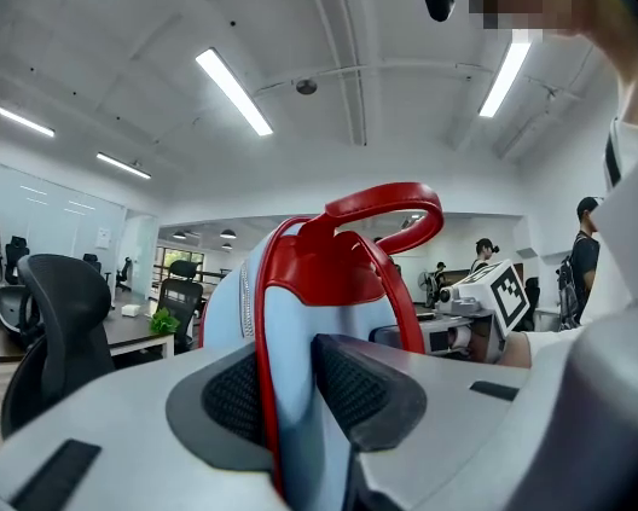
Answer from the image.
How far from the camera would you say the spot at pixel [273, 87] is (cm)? roughly 145 centimetres
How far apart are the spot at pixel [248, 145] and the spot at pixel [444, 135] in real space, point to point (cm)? roughly 372 centimetres
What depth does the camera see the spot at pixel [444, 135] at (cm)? roughly 250 centimetres
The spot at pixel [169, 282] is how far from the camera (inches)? roughly 52 inches
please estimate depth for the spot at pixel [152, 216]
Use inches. roughly 155 inches
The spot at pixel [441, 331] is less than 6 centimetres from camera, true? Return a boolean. false
